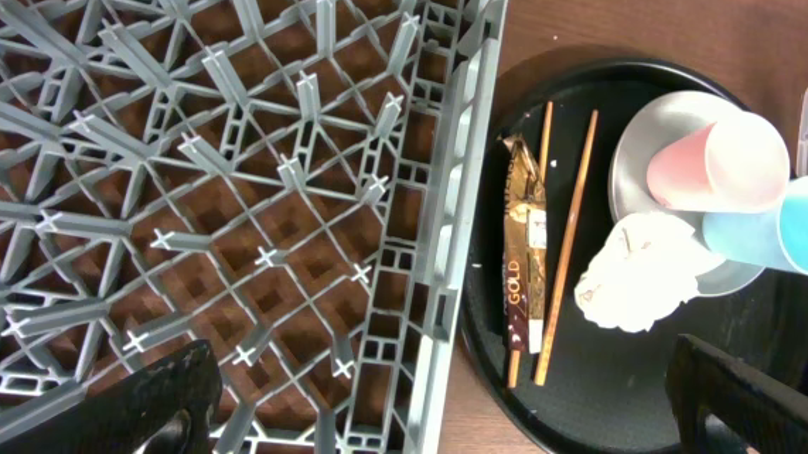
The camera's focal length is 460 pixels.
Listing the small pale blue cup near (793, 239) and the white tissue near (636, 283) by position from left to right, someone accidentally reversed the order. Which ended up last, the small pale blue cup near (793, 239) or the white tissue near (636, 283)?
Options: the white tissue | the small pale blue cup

the white tissue

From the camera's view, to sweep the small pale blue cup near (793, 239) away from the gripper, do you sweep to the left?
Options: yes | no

no

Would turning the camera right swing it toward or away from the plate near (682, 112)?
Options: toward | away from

toward

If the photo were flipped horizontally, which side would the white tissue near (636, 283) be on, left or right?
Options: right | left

left

